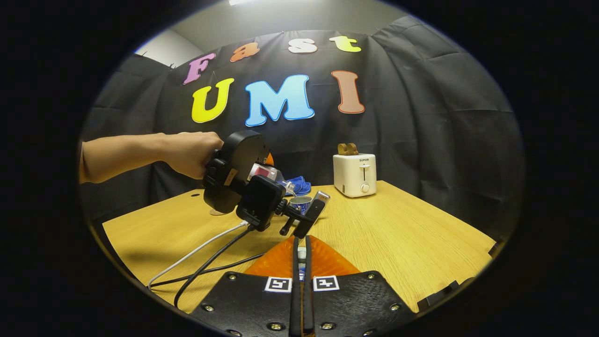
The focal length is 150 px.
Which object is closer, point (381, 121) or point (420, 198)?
point (420, 198)

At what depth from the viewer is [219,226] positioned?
1.069 feet

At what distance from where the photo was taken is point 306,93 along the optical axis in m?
0.637

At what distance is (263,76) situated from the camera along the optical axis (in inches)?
25.05

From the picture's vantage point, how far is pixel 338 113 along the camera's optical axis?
0.652 m

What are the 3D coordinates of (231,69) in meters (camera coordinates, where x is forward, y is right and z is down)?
(0.639, -0.427, -0.733)

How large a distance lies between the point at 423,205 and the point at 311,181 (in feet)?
1.656

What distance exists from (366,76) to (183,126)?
43.75 inches

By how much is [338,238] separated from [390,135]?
637 millimetres

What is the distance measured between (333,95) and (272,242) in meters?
0.732

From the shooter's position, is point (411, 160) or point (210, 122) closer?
point (411, 160)

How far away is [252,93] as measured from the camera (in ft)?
2.114

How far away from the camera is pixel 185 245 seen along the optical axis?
21.4 centimetres

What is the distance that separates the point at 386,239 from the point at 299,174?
533 mm

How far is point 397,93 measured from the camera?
0.567m

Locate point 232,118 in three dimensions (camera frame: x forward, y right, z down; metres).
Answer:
(0.663, -0.346, -0.315)

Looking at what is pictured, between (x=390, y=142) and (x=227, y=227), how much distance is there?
781mm

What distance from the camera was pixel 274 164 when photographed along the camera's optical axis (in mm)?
705

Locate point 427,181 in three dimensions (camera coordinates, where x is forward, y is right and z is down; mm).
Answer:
(501, 593, 50)

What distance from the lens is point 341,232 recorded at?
28.0 cm

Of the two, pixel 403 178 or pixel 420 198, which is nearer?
pixel 420 198
